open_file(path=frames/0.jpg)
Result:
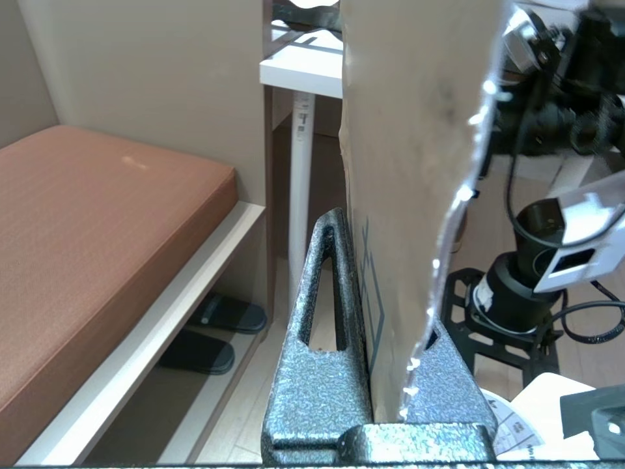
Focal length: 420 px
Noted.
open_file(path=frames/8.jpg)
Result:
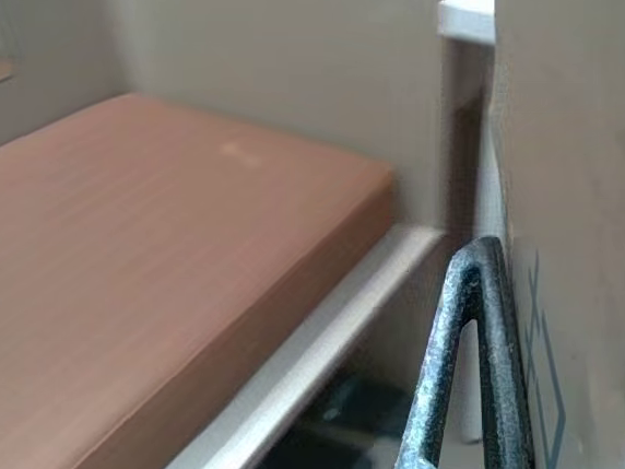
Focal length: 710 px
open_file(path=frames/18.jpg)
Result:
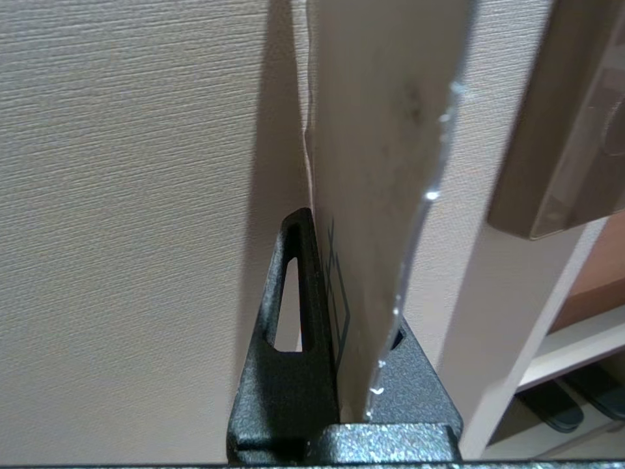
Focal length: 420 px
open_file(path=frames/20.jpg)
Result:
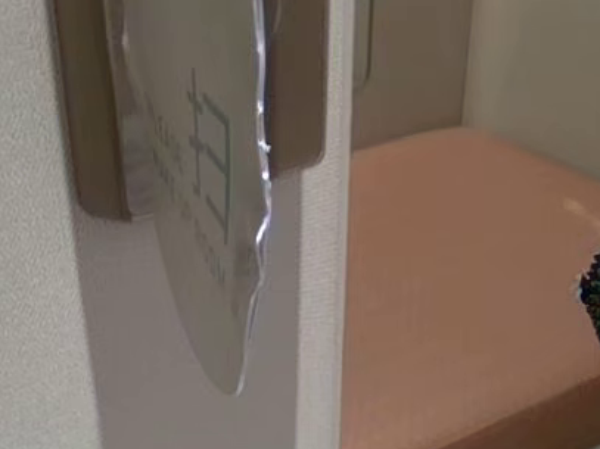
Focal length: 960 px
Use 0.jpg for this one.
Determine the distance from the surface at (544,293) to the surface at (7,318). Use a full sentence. The Euclidean distance from the surface at (544,293) to the surface at (7,318) measures 61.5cm.
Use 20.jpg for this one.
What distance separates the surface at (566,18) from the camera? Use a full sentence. The surface at (566,18) is at a depth of 105.2cm.
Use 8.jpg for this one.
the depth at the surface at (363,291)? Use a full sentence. The camera's distance to the surface at (363,291) comes out to 81.6cm.
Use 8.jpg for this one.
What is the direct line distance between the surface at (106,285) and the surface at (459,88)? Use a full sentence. The direct distance between the surface at (106,285) and the surface at (459,88) works out to 43.9cm.
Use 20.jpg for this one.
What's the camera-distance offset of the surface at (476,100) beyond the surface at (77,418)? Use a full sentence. The range offset of the surface at (476,100) beyond the surface at (77,418) is 88.8cm.
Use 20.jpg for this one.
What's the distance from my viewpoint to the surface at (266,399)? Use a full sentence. Looking through the camera, the surface at (266,399) is about 34.4cm away.
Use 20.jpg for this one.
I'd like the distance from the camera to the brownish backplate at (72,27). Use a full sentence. The brownish backplate at (72,27) appears at a camera distance of 23.6cm.
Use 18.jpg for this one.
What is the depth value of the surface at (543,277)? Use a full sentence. The surface at (543,277) appears at a camera distance of 25.6cm.
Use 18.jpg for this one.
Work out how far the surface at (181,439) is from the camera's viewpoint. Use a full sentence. Seen from the camera, the surface at (181,439) lies at a depth of 19.4cm.
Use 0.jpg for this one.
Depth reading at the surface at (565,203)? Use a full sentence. The surface at (565,203) lies at roughly 40.2cm from the camera.
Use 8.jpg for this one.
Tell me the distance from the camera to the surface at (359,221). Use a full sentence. The picture puts the surface at (359,221) at a depth of 82.3cm.
